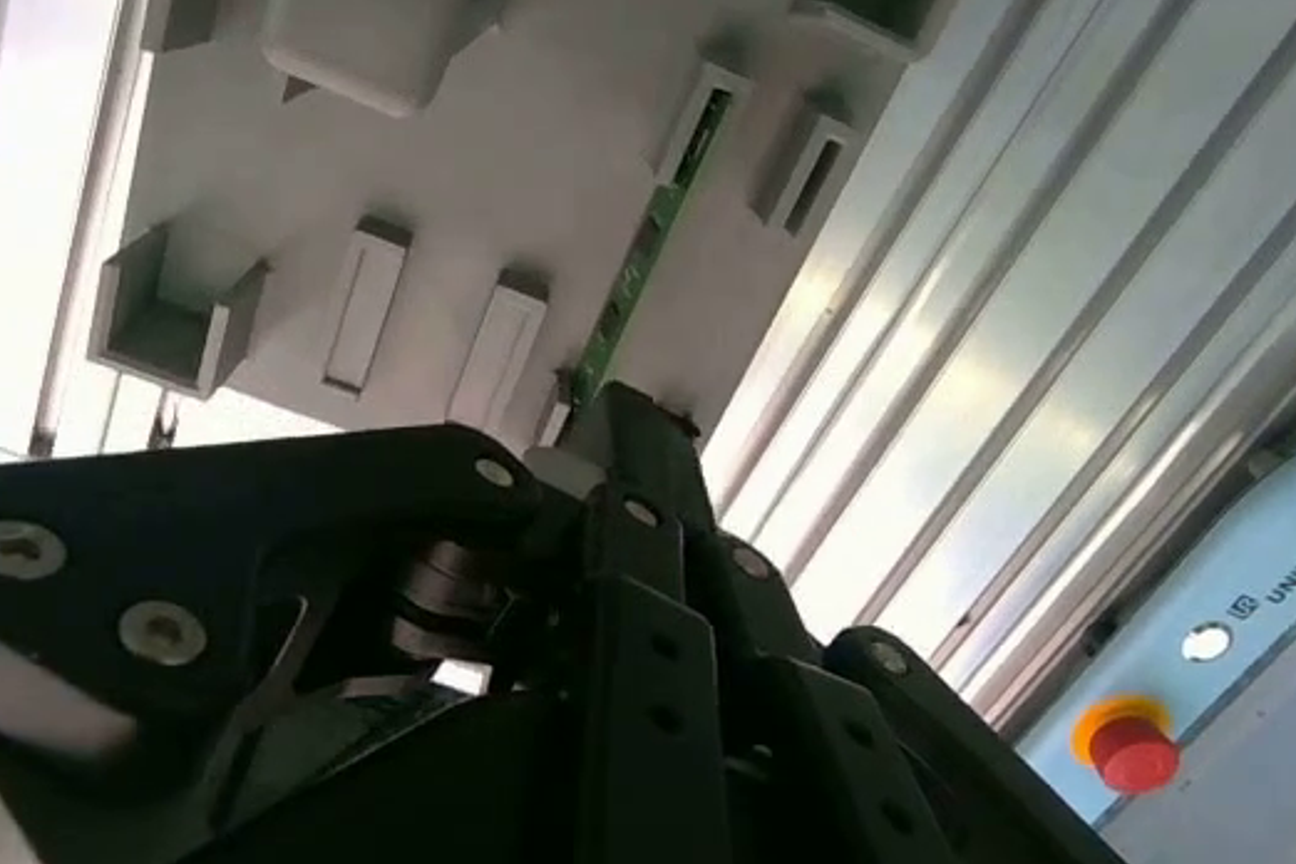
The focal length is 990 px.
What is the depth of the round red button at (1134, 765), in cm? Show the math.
Real size ≈ 2.9 cm
Endpoints: (1134, 718), (1134, 793)
Size in pixels = 793 − 718 = 75 px
Depth = focal length × real size ÷ size in pixels = 990 × 2.9 ÷ 75 = 38.3 cm
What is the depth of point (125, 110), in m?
0.301
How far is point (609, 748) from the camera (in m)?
0.078
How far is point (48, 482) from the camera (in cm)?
8.2
